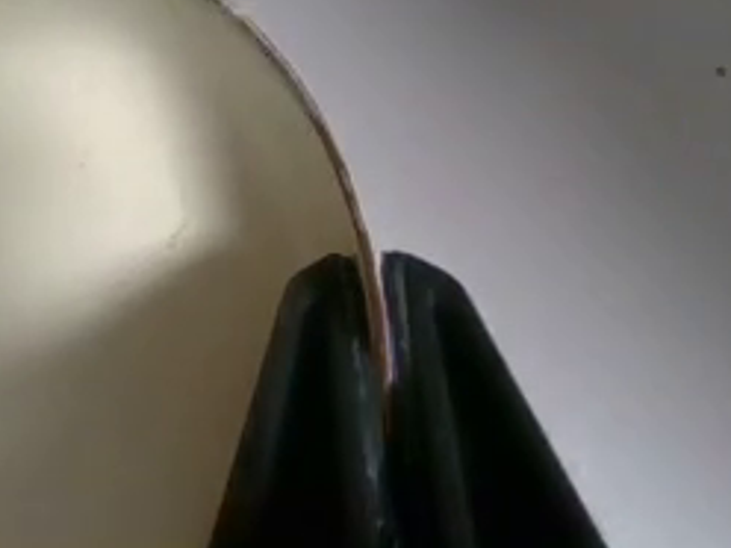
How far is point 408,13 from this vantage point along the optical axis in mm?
230

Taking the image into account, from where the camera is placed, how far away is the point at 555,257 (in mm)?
214

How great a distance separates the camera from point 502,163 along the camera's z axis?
0.724ft

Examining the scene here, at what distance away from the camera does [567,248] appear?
0.704 ft
